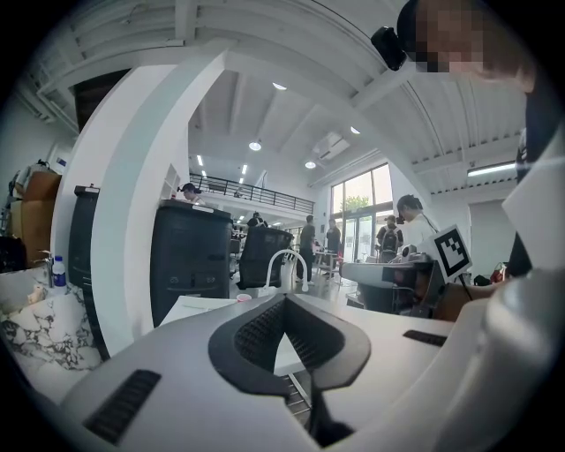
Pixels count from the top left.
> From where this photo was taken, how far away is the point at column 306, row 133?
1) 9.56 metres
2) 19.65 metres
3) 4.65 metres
3) 4.65 metres
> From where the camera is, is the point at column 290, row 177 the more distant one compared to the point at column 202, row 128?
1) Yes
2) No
1) Yes
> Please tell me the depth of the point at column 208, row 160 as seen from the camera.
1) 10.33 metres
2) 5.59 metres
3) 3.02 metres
2) 5.59 metres
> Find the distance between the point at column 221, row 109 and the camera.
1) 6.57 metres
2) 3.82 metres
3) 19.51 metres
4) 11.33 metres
2) 3.82 metres
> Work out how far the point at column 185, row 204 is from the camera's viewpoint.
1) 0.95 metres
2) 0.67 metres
2) 0.67 metres
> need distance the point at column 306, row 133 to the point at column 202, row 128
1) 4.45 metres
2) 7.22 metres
1) 4.45 metres
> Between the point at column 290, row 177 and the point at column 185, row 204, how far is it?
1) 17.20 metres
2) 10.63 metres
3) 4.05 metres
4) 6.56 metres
4) 6.56 metres
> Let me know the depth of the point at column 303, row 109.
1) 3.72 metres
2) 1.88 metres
1) 3.72 metres
